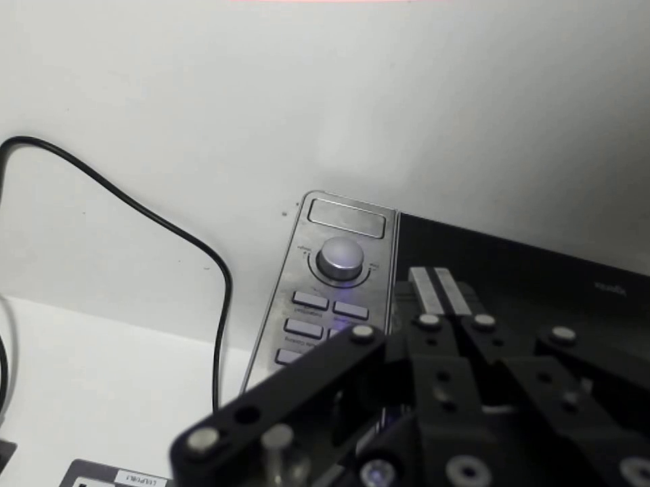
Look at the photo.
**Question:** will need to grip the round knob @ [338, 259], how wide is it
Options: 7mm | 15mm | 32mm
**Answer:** 32mm

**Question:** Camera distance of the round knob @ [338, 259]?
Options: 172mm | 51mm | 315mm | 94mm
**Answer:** 315mm

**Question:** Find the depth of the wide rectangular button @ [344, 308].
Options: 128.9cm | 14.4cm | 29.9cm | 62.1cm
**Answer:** 29.9cm

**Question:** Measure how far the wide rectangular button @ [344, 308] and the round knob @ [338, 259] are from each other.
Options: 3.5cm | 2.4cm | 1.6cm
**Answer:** 3.5cm

